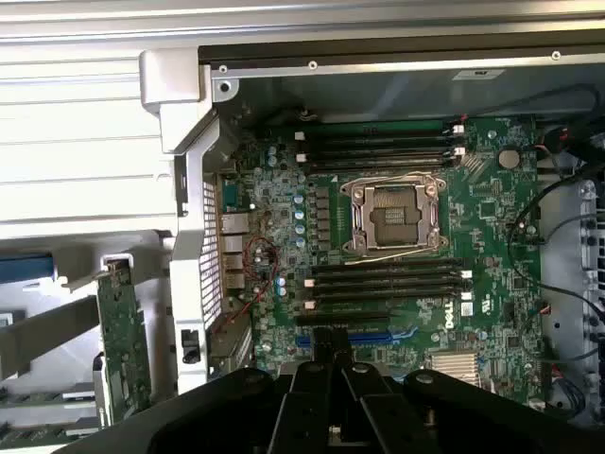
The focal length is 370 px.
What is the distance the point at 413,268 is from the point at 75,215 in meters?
0.34

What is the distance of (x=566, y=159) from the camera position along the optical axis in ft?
1.17

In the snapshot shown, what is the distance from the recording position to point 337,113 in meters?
0.33

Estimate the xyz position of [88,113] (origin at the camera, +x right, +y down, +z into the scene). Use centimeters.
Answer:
(-21.7, -12.0, 37.4)

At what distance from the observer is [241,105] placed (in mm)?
267

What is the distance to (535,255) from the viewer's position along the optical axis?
0.36 metres

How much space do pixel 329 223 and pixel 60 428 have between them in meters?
0.34

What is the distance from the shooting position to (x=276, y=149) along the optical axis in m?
0.35

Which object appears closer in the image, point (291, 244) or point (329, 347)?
point (329, 347)

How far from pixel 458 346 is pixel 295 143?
0.25 m

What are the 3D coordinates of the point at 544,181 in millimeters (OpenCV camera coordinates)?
(236, -49, 359)

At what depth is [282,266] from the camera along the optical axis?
36.0 centimetres

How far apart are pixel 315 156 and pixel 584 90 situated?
21.4cm

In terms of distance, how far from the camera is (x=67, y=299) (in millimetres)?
369

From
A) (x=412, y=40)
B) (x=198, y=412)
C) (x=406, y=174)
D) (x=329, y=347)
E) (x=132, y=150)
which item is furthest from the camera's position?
(x=132, y=150)

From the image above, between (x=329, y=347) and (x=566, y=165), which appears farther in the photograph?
(x=566, y=165)

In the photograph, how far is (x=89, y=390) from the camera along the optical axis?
35.7cm

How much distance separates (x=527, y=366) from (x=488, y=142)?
224 mm

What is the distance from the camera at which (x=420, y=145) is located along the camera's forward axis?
0.35 metres

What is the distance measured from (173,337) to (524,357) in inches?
13.85

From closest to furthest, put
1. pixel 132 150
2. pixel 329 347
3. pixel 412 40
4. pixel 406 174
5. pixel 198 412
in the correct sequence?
pixel 198 412 → pixel 329 347 → pixel 412 40 → pixel 406 174 → pixel 132 150

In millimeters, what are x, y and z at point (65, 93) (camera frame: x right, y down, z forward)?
(-240, -140, 374)

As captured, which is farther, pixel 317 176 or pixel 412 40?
pixel 317 176
